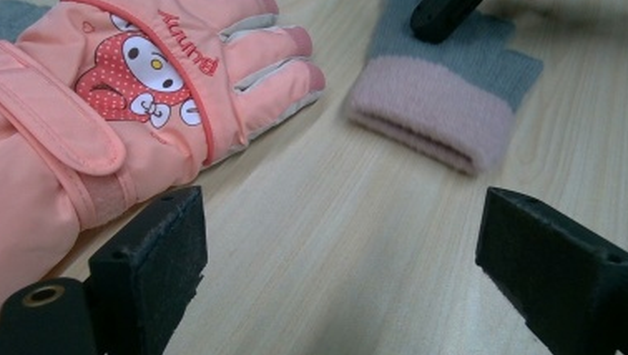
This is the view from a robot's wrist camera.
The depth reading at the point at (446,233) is 6.4 in.
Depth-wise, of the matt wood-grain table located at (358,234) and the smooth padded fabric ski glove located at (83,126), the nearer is the smooth padded fabric ski glove.
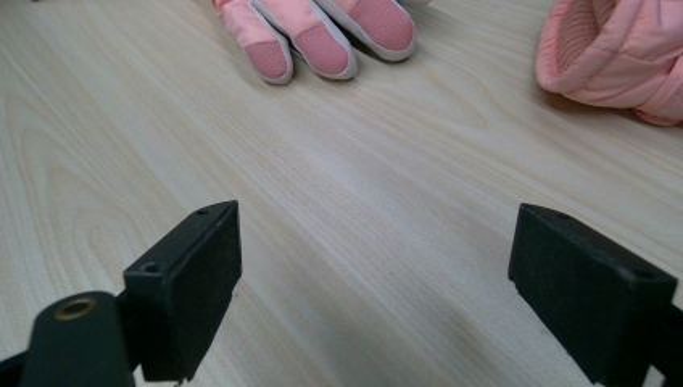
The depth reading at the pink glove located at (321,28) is 7.3 in.
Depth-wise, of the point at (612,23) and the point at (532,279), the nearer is the point at (532,279).
